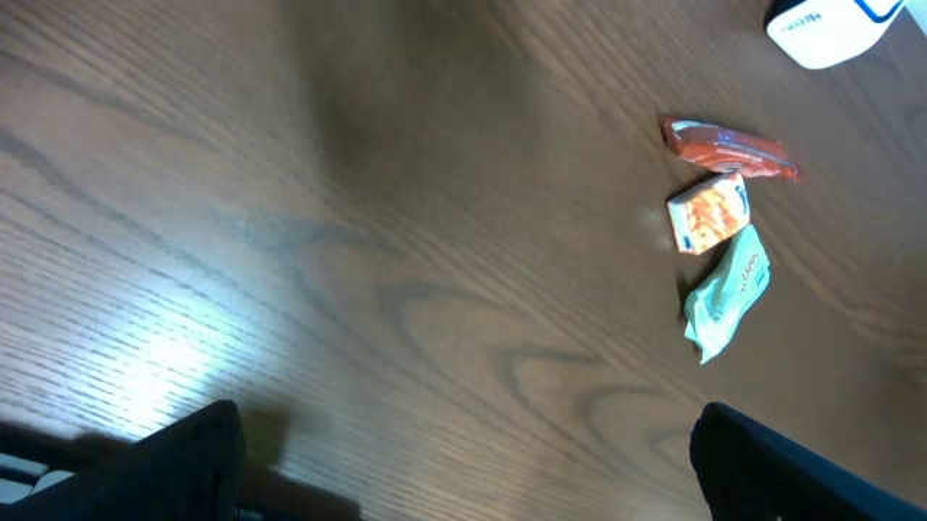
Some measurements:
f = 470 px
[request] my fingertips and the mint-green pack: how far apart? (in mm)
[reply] 438 mm
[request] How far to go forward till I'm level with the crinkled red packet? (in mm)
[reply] 344 mm
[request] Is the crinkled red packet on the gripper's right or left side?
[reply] right
